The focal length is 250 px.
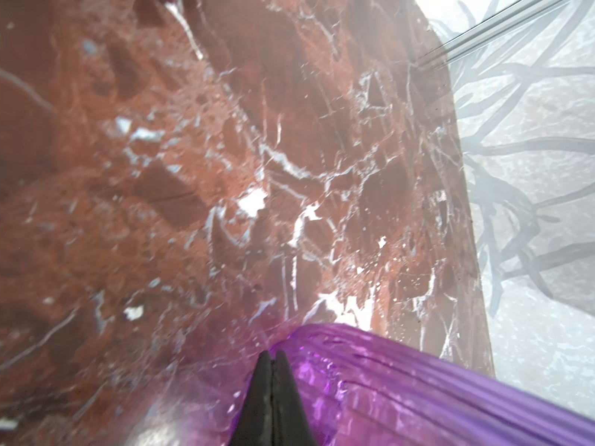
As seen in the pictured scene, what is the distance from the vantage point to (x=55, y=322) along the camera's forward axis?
0.253 feet

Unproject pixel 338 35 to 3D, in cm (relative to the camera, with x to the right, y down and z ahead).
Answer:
(3.7, -16.8, 24.4)

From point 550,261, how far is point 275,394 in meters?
0.68

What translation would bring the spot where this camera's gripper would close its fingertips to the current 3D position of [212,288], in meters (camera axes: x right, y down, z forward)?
(-0.032, -0.021, 0.026)

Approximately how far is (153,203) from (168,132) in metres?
0.03

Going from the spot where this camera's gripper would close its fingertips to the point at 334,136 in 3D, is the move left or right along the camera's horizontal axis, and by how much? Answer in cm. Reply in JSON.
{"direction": "right", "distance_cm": 4.0}

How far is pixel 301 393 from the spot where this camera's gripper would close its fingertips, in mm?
56

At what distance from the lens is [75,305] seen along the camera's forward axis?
0.08 m

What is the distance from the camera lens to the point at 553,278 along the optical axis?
0.53 meters

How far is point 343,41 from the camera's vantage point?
25.2 centimetres

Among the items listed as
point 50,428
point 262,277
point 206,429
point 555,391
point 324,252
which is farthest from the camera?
point 555,391

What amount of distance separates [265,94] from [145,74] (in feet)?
0.24

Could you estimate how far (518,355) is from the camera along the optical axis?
0.56 metres

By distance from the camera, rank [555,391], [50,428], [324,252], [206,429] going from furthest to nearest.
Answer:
[555,391] > [324,252] > [206,429] > [50,428]

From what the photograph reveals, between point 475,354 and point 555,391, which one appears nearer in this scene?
point 475,354

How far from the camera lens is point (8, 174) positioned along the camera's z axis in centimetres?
7.3

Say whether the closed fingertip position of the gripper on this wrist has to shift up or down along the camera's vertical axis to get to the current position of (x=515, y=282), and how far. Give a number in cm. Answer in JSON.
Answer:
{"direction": "down", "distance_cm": 6.5}

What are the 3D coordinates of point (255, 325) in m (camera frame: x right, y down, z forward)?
(-0.024, 0.052, 0.136)

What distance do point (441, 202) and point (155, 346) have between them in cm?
43.5

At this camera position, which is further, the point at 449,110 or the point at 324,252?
the point at 449,110

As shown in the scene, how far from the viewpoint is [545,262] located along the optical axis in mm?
542

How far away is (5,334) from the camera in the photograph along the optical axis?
0.224 ft

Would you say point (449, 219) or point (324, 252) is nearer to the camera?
point (324, 252)

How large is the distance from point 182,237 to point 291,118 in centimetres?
11.3

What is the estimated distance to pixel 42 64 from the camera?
0.08 metres

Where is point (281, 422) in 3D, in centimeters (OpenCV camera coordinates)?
(-0.4, 4.6, 6.2)

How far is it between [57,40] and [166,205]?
0.07m
